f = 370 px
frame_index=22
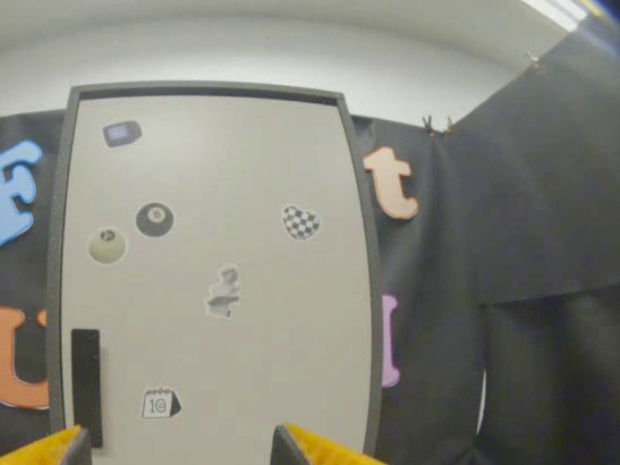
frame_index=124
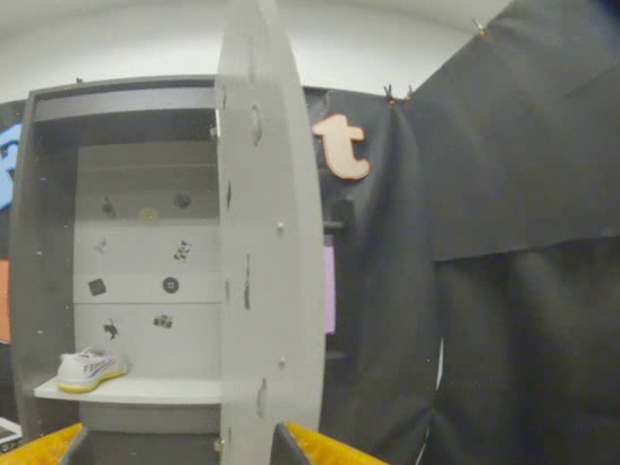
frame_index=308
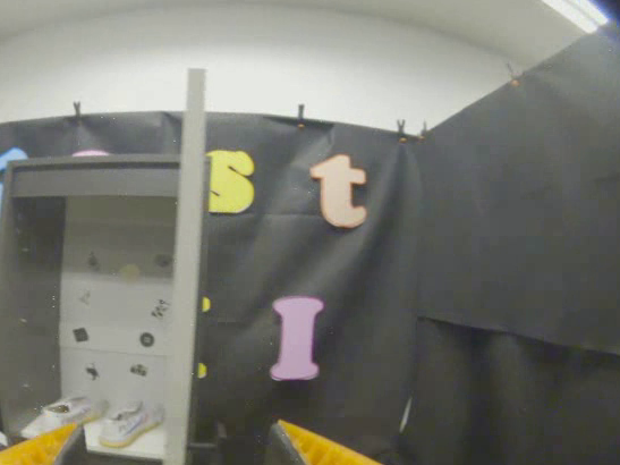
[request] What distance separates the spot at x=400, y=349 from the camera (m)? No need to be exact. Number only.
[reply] 1.12
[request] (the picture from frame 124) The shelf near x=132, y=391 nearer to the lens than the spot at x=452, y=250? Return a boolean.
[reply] true
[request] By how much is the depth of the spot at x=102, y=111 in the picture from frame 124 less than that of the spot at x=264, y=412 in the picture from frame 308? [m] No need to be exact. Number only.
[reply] 0.50
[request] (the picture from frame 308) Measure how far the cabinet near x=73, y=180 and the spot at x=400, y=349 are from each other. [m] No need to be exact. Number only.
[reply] 1.07
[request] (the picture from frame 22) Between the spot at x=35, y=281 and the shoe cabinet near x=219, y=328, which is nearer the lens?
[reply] shoe cabinet near x=219, y=328
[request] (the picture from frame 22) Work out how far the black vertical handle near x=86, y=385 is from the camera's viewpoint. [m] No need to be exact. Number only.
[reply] 0.31
